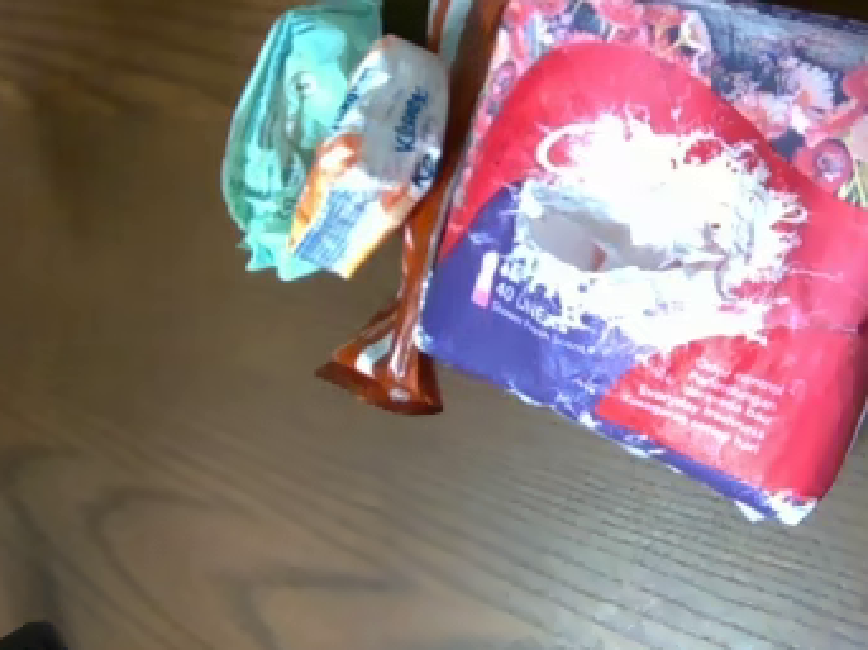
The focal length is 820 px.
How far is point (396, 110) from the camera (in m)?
0.249
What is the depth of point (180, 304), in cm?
39.7
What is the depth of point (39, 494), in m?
0.470
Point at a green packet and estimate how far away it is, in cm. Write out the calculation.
Location: (325, 34)
Opposite edges: (255, 269), (325, 0)
Apparent size = √((325 - 255)² + (269 - 0)²) = 278 px
True size ≈ 10.3 cm
Depth = focal length · true size / apparent size = 820 · 10.3 / 278 = 30.4 cm
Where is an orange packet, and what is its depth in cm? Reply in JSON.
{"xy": [380, 370], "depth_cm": 29.4}
